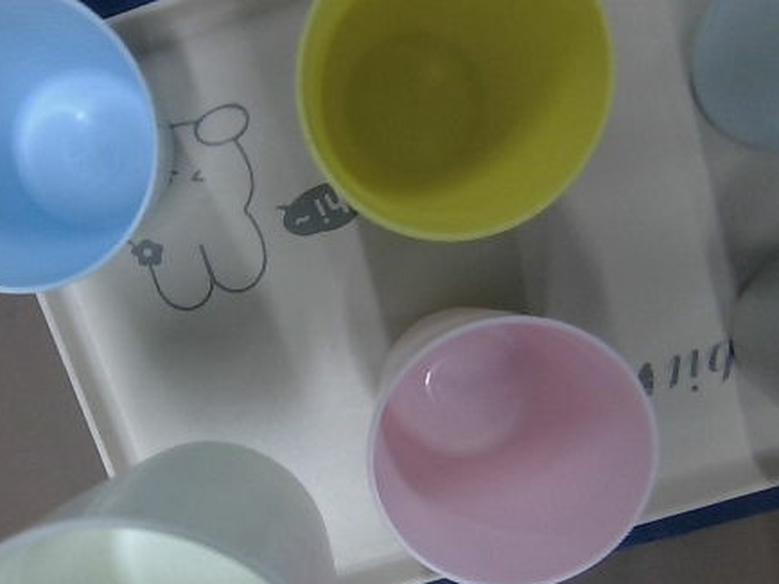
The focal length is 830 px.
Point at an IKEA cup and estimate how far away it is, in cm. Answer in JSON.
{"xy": [456, 60], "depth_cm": 27.3}
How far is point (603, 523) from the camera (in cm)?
23.1
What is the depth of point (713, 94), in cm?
25.8
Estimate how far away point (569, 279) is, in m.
0.291
